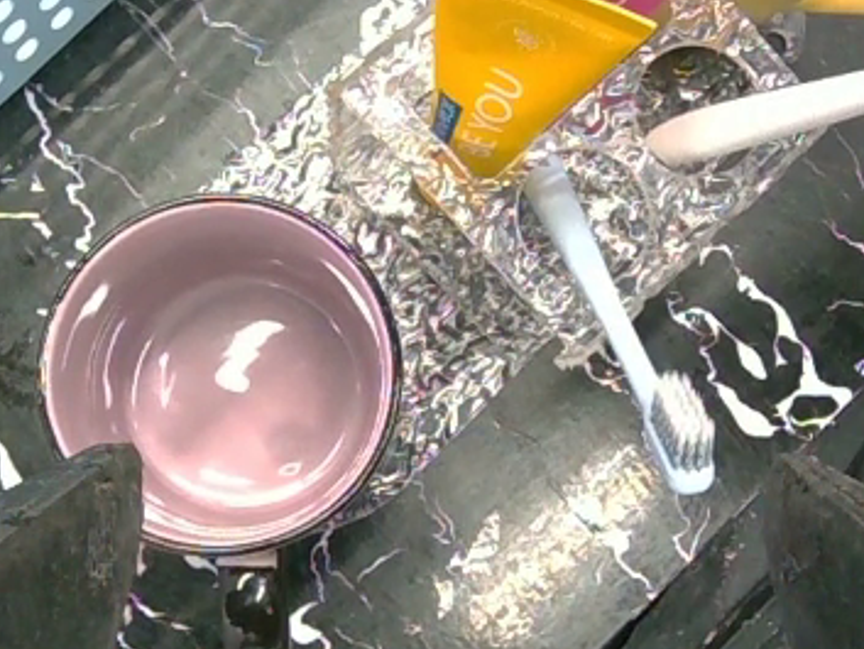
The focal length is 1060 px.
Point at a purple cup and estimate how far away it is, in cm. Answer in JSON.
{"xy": [221, 331], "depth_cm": 32.0}
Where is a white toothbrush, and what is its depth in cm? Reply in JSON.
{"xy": [676, 412], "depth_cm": 20.9}
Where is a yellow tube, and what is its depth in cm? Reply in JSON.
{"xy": [532, 37], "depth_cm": 23.1}
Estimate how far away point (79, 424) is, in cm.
26.2
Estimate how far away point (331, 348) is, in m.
0.31
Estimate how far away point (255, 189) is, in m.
0.36
